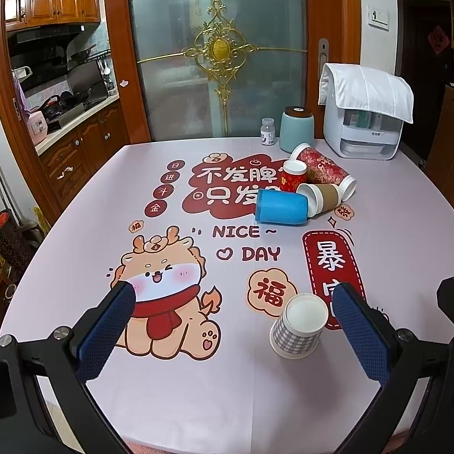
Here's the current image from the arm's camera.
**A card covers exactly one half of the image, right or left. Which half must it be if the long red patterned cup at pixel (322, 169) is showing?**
Left.

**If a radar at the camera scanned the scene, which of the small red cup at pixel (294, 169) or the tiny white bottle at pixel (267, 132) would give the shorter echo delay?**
The small red cup.

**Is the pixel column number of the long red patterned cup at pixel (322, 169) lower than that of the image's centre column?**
No.

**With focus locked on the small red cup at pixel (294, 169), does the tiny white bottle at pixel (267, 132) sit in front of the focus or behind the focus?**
Behind the focus.

